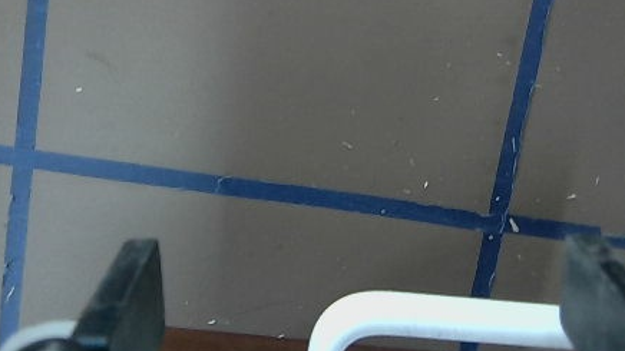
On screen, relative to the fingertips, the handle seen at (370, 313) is lower.
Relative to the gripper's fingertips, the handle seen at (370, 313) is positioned 0.2 in to the right, 1.3 in down and 1.0 in forward.
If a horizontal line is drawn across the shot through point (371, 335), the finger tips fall above it.
